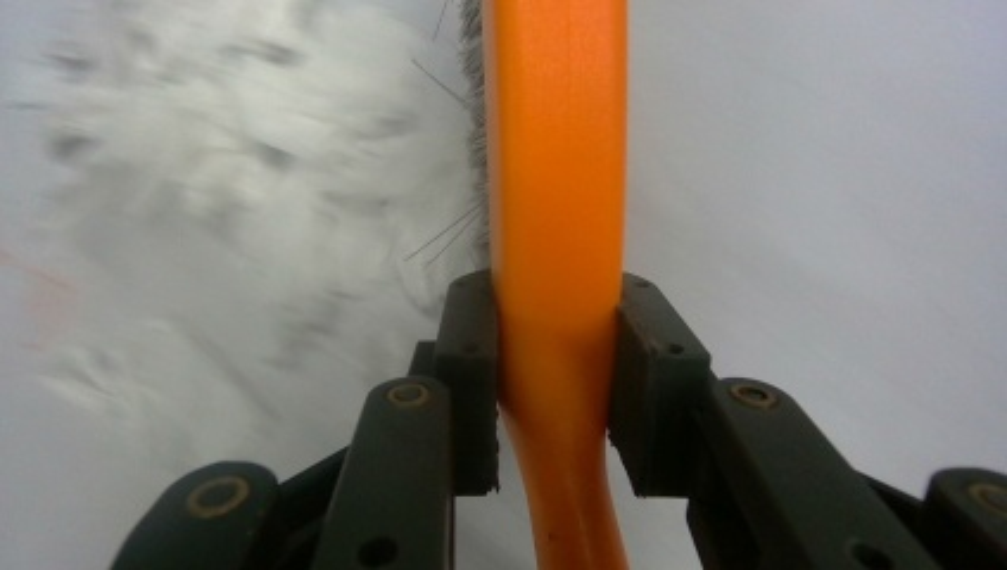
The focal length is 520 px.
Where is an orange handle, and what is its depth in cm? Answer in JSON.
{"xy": [554, 41], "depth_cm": 8.0}
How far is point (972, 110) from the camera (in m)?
0.161
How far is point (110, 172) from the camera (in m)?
0.175
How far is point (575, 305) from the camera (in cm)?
8.8
